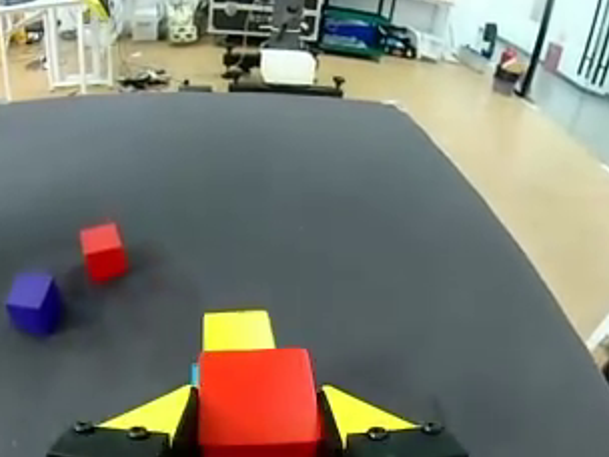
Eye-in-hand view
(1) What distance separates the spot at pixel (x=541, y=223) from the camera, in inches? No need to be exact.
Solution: 77 in
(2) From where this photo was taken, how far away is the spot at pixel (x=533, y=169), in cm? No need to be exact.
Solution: 245 cm
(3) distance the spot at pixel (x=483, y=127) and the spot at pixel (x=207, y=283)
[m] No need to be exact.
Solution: 3.00 m
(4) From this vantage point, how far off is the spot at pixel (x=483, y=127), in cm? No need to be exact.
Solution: 285 cm
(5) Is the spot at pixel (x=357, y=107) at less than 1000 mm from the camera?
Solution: yes
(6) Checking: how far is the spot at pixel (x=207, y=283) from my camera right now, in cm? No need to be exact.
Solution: 32 cm
